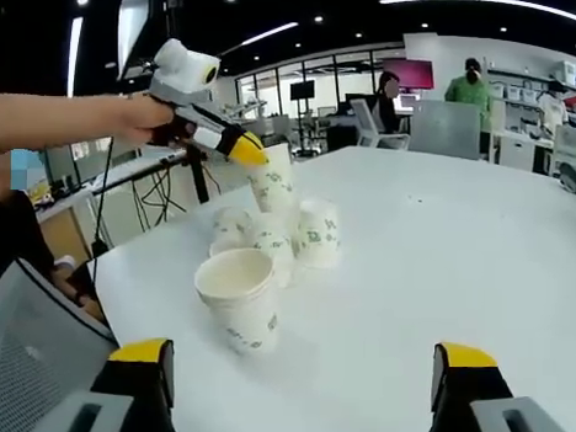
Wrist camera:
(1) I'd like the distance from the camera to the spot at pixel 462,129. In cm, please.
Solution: 121.0 cm
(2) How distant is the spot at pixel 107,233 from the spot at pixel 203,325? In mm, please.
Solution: 1861 mm
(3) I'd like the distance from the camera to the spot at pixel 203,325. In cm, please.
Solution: 28.5 cm
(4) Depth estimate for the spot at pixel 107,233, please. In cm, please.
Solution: 163.7 cm
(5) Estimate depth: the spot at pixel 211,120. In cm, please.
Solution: 32.3 cm
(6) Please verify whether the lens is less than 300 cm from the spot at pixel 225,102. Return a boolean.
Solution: false
